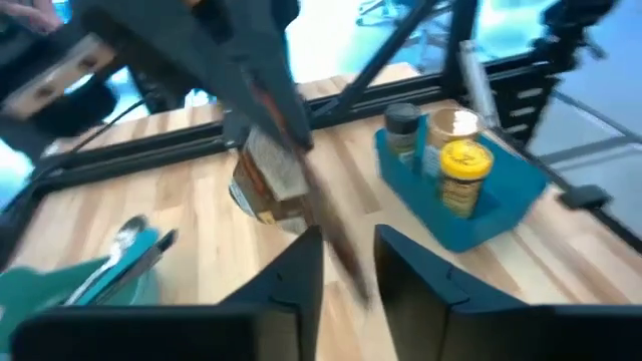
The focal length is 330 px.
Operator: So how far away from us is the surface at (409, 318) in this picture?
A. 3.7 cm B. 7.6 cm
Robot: B. 7.6 cm
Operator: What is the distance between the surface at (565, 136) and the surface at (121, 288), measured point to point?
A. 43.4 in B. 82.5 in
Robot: B. 82.5 in
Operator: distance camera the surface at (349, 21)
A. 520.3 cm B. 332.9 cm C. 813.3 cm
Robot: B. 332.9 cm
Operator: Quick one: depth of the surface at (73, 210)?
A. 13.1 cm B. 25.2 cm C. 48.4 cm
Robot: C. 48.4 cm
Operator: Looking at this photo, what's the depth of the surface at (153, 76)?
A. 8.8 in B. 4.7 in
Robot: B. 4.7 in
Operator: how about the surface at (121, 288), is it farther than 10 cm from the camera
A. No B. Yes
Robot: B. Yes
